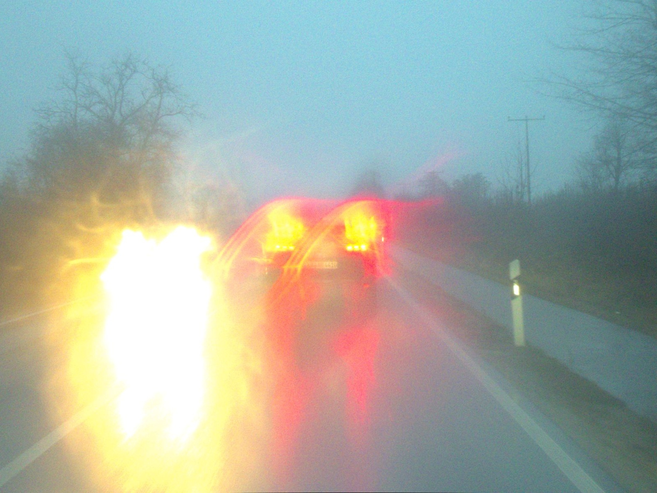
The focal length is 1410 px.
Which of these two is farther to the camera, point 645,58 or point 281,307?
point 645,58

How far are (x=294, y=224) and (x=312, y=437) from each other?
3.12 metres

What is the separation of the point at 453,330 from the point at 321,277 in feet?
7.87

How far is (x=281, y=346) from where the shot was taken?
20.9m

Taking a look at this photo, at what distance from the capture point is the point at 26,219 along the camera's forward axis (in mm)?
41938

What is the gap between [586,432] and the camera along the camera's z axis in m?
10.8

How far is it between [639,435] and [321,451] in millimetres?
10290

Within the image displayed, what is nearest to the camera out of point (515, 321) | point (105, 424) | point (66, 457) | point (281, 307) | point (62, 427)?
point (66, 457)

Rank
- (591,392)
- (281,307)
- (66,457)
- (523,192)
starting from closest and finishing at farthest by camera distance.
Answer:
(66,457) < (591,392) < (281,307) < (523,192)

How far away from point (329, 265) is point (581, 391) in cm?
823

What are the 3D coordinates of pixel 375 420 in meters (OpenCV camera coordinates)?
(0.71, 2.57, 20.89)

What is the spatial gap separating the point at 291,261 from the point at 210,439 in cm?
1113

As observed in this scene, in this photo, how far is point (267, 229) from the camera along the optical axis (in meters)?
21.0

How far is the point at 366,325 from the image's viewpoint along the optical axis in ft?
68.2

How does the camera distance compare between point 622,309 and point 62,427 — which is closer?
point 62,427

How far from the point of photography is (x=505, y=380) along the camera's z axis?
530 inches

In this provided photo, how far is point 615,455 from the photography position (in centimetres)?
957

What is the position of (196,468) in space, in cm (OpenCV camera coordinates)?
(-80, 134, 860)

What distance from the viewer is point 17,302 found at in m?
38.9

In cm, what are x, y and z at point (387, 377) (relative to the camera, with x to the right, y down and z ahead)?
(88, 193, 2088)

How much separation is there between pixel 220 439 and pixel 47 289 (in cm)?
3370

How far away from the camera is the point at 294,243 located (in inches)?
824

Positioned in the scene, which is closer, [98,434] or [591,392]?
[98,434]
